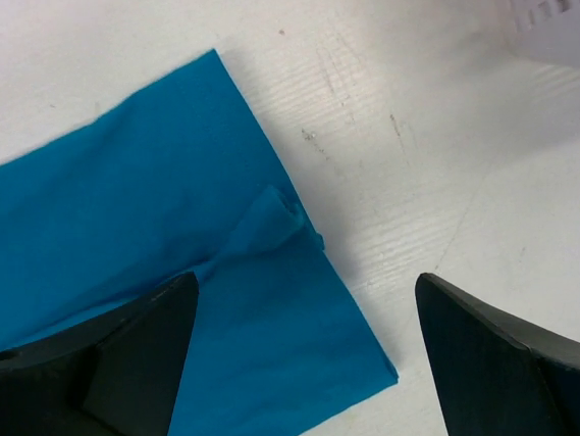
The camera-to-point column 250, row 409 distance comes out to 8.6 in.
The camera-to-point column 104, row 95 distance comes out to 7.5 in.
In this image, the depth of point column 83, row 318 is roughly 8.1 in.
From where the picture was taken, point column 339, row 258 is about 8.1 in away.
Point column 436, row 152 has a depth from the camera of 7.9 in.
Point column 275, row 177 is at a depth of 7.7 in.
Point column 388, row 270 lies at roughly 8.2 in from the camera.
